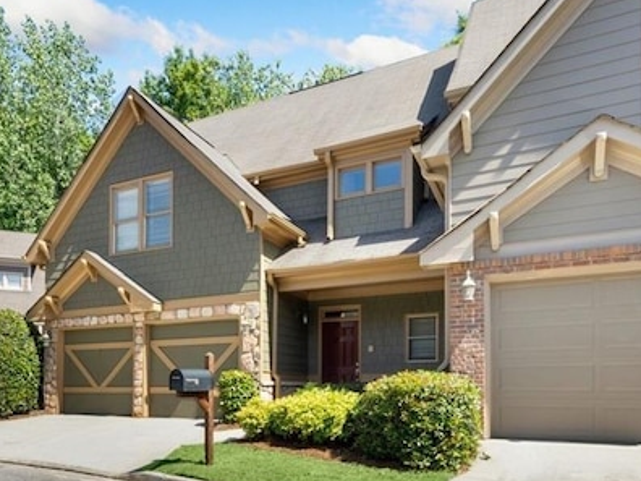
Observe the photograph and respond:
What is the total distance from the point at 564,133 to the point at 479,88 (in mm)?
1549

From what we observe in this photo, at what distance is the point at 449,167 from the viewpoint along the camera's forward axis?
40.3 feet

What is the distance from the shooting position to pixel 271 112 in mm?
20122

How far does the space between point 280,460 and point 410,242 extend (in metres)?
6.17

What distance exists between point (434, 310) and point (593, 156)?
229 inches

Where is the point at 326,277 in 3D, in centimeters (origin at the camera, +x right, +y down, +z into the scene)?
(10, 81, 1469)

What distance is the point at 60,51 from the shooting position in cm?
3488

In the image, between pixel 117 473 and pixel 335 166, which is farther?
pixel 335 166

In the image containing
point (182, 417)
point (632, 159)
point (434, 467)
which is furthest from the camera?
point (182, 417)

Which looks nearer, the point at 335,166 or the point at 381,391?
the point at 381,391

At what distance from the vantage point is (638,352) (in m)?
10.1

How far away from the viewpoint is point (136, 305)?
1543 cm

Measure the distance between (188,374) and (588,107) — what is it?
769 cm

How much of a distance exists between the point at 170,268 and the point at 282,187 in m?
3.54

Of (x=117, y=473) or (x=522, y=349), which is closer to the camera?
(x=117, y=473)

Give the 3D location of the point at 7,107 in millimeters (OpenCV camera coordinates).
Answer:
(-16814, -7151, 34470)

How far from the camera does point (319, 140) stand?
55.9 feet

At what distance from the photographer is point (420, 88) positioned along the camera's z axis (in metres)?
17.0

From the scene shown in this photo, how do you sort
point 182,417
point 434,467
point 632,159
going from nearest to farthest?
point 434,467 < point 632,159 < point 182,417

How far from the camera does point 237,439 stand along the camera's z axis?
11185 millimetres

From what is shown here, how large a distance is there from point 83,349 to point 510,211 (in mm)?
11100

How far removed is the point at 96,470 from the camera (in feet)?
30.8

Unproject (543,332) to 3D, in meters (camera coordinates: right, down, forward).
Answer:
(3.39, 1.42, 10.75)
